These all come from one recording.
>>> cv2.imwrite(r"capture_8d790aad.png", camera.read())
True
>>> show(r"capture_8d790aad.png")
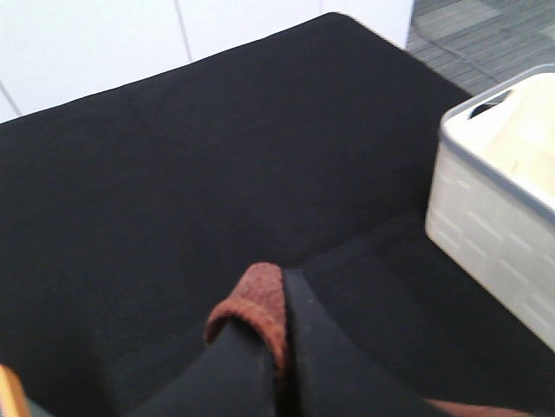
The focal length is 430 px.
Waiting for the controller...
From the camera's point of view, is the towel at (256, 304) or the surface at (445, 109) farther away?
It's the surface at (445, 109).
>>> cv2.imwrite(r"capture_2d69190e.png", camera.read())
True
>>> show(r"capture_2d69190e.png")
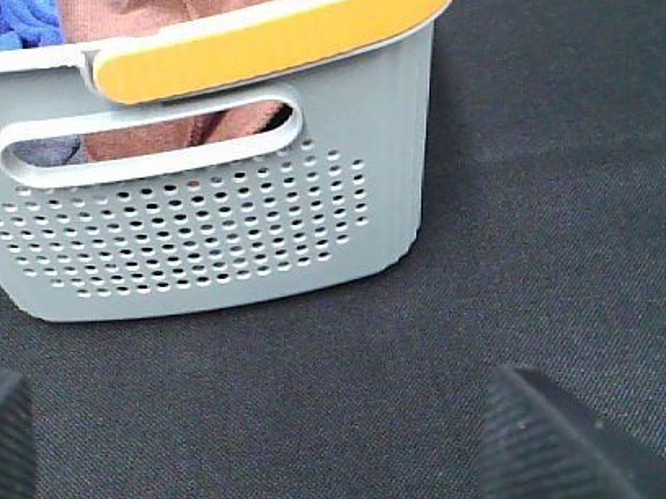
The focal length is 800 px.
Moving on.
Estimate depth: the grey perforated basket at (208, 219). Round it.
About 14 inches.
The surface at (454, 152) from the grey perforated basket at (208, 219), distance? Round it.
They're about 7 inches apart.
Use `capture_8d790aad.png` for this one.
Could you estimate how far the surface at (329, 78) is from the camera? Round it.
The depth is 39 inches.
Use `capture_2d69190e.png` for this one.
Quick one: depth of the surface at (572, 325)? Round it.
About 16 inches.
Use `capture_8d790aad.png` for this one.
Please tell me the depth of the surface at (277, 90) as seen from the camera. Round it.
I'd estimate 38 inches.
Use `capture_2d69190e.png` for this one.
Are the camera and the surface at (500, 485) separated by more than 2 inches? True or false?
true
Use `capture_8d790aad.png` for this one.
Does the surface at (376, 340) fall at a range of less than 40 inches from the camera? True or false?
true
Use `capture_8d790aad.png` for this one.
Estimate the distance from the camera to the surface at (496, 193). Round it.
I'd say 20 inches.
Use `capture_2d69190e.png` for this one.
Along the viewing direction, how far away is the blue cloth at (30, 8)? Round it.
The depth is 19 inches.
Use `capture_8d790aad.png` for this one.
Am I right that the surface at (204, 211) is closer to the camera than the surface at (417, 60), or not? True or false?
true
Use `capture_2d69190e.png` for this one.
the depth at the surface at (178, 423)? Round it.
15 inches, roughly.
